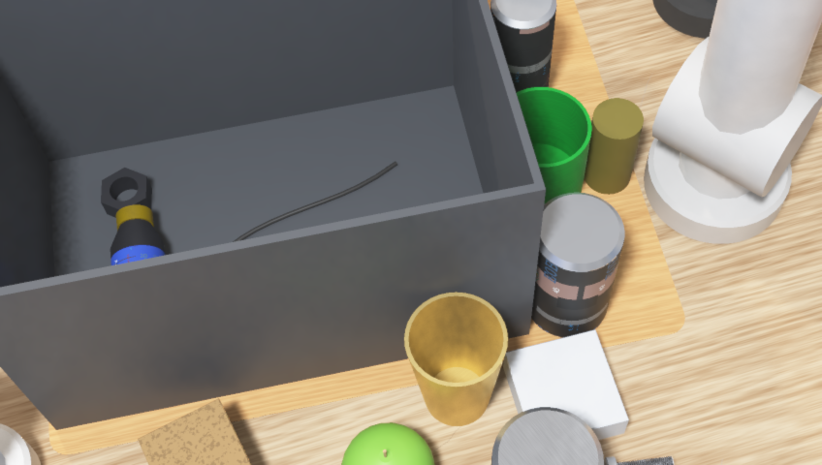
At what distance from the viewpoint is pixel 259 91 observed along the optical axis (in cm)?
100.0

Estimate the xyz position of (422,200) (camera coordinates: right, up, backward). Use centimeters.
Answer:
(1.0, 2.8, -99.0)

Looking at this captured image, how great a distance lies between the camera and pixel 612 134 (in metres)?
0.919

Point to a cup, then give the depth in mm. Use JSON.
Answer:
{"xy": [456, 355], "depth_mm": 895}

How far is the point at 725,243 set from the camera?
0.956 m

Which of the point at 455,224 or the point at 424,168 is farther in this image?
the point at 424,168

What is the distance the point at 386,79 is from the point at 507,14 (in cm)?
14.8

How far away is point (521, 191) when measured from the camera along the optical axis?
736mm

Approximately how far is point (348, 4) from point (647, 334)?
357mm

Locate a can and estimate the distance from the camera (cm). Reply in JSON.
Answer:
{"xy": [576, 263], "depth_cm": 81.9}

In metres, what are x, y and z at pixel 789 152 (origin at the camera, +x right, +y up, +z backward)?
(0.290, 0.061, -0.884)

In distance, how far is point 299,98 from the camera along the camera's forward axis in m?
1.020

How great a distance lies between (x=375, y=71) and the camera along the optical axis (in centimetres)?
100.8

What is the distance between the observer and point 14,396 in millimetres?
918

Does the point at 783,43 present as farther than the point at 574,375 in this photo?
No

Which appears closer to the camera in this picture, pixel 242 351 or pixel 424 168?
pixel 242 351

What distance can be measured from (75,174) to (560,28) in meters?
0.462

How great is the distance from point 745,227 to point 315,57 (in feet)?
1.255

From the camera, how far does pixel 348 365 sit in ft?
2.979
